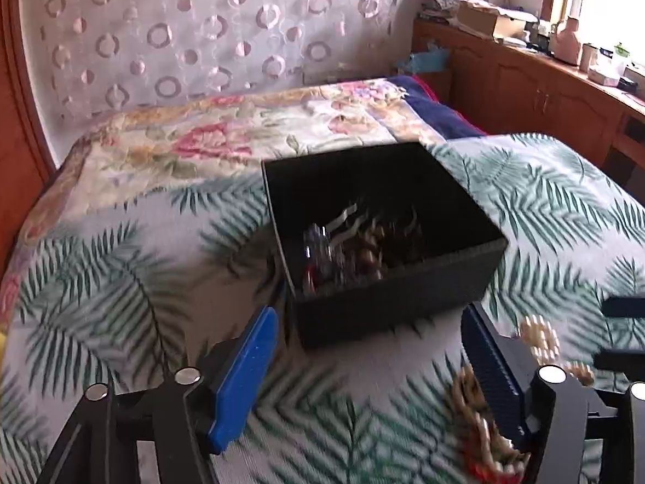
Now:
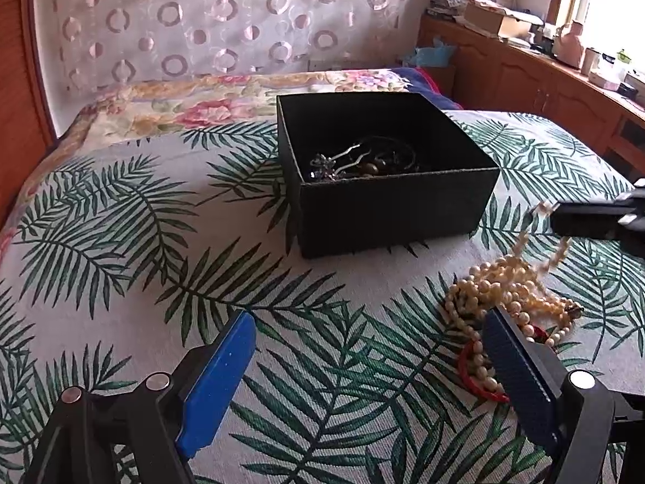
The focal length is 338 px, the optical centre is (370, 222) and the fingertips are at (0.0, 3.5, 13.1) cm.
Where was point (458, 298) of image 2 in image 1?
[465, 383]
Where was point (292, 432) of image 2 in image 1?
out of view
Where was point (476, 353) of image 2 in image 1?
[483, 441]
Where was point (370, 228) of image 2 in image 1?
[371, 319]
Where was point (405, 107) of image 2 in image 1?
[403, 157]
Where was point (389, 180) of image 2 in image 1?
[388, 281]
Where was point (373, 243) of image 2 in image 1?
[375, 328]
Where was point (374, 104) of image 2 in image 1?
[369, 158]
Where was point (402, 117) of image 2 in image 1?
[400, 169]
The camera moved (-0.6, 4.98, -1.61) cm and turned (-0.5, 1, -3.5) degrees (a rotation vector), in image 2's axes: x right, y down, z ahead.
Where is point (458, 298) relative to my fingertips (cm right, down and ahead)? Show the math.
In image 1: (465, 383)
Lens distortion: too large to triangulate
Estimated depth ≈ 19.3 cm
Right of the camera ≈ 5.3 cm
Down from the camera ≈ 4.5 cm
From the fingertips = (right, down, depth) − fingertips = (5.3, 4.5, 19.3) − (0.0, 3.5, 13.1) = (5.3, 1.0, 6.2) cm
Would closing now pinch that exact spot? no
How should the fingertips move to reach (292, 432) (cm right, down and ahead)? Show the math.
In image 1: out of view, so can't triangulate
Estimated depth ≈ 12.8 cm
Right of the camera ≈ -3.5 cm
Down from the camera ≈ 9.5 cm
From the fingertips = (right, down, depth) − fingertips = (-3.5, 9.5, 12.8) − (0.0, 3.5, 13.1) = (-3.5, 6.0, -0.3) cm
Would closing now pinch that exact spot? no
